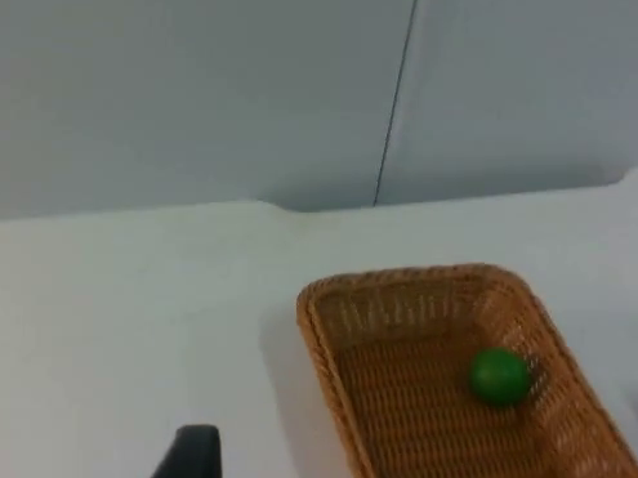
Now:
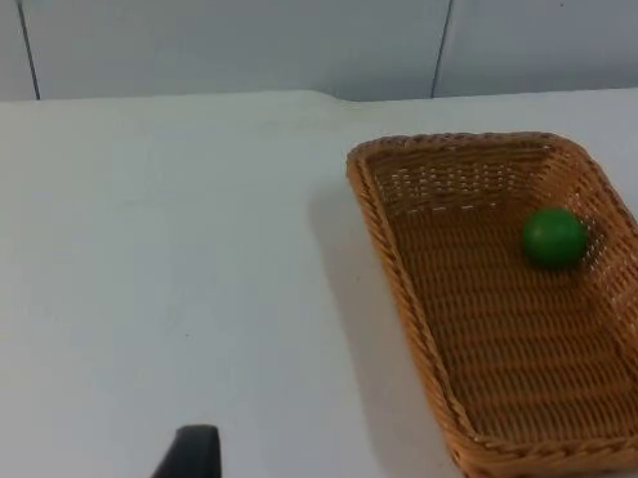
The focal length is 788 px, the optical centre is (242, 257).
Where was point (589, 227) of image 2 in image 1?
[532, 364]
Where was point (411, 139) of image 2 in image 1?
[360, 277]
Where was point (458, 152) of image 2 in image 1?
[404, 287]
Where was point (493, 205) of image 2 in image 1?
[439, 334]
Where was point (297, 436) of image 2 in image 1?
out of view
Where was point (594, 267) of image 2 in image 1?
[539, 405]
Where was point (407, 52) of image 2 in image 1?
[350, 162]
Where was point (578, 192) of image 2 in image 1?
[520, 325]
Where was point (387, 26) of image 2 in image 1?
[329, 140]
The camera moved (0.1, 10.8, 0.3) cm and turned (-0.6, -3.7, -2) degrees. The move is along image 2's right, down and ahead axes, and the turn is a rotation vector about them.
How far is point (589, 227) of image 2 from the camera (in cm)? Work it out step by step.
Same point in image 1: (532, 364)
Lens distortion: small
Without the rotation = (532, 364) rotated by (0.6, 3.7, 2) degrees = (587, 370)
Disparity in y = 370 - 227 = 143 px
Pixels from centre = 370 - 257 = 113 px
Depth = (focal length * move down - pixels from centre * move ahead) / disparity = (788 * 10.8 - 113 * 0.3) / 143 = (8510.4 - 33.9) / 143 = 8476.5 / 143 = 59.3 cm
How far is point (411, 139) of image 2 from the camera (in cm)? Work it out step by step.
Same point in image 1: (360, 277)
Lens distortion: small
Without the rotation = (360, 277) rotated by (0.6, 3.7, 2) degrees = (412, 274)
Disparity in y = 274 - 139 = 135 px
Pixels from centre = 274 - 257 = 17 px
Depth = (focal length * move down - pixels from centre * move ahead) / disparity = (788 * 10.8 - 17 * 0.3) / 135 = (8510.4 - 5.1) / 135 = 8505.3 / 135 = 63.0 cm
